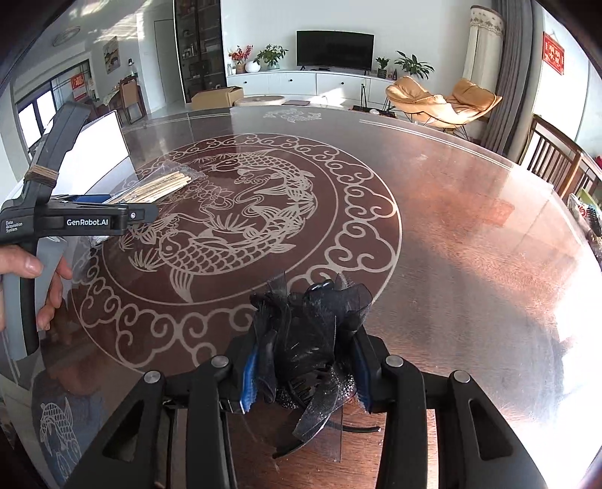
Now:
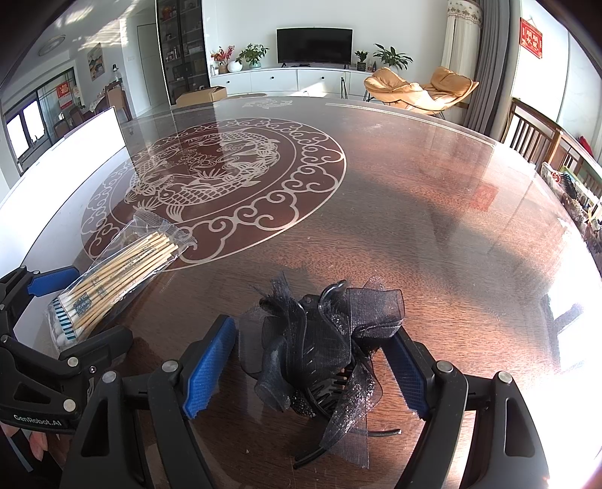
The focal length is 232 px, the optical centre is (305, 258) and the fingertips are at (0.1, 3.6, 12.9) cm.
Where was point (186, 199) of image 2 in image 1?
[196, 263]
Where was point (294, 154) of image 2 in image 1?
[335, 200]
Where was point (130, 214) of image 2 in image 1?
[125, 271]
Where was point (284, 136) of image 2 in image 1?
[319, 167]
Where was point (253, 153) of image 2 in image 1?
[282, 192]
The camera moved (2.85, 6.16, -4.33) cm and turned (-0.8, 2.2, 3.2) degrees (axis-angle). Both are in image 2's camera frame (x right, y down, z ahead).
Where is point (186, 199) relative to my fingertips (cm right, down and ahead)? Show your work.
In image 1: (196, 263)
Lens distortion: too large to triangulate
Depth: about 19.3 cm
Right of the camera: about -11.2 cm
Down from the camera: about -5.5 cm
Offset = (right, down, depth) - fingertips = (-11.2, -5.5, 19.3) - (0.1, 3.6, 12.9) = (-11.3, -9.1, 6.4) cm
Between the fingers? no
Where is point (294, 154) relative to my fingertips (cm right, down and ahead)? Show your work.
In image 1: (335, 200)
Lens distortion: too large to triangulate
Depth: about 24.0 cm
Right of the camera: about -1.3 cm
Down from the camera: about -11.6 cm
Offset = (right, down, depth) - fingertips = (-1.3, -11.6, 24.0) - (0.1, 3.6, 12.9) = (-1.4, -15.2, 11.1) cm
Between the fingers? no
